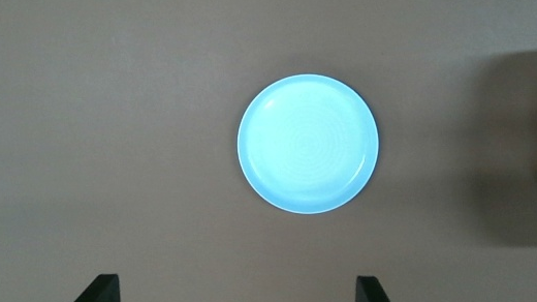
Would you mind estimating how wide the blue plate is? 18.6cm.
